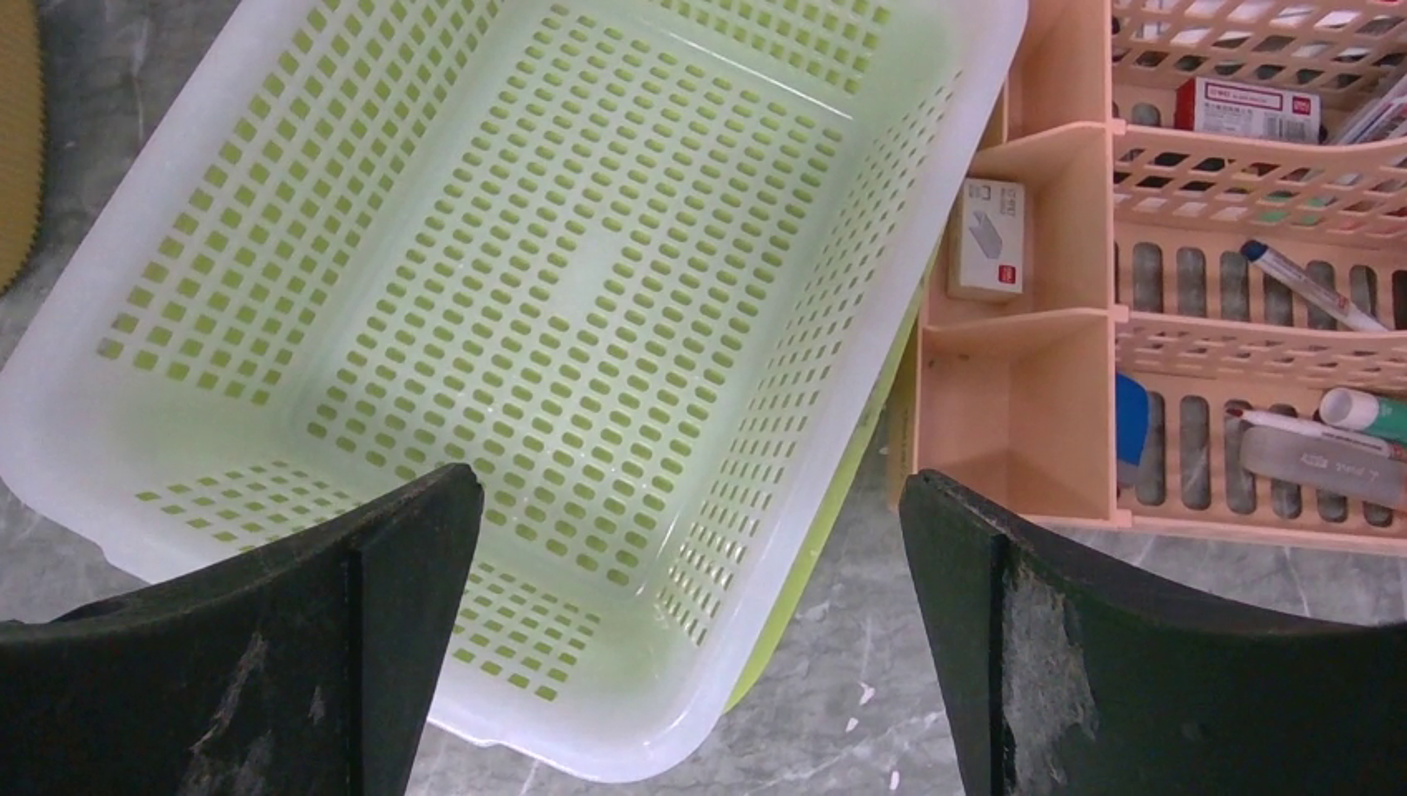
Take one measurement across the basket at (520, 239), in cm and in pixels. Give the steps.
Real size: about 26.6 cm
Edges: (176, 103), (857, 423)
Size in the image = sqrt((857 - 176)^2 + (423 - 103)^2) = 752 px
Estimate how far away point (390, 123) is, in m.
0.328
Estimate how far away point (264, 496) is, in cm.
28.5
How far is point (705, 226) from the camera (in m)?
0.362
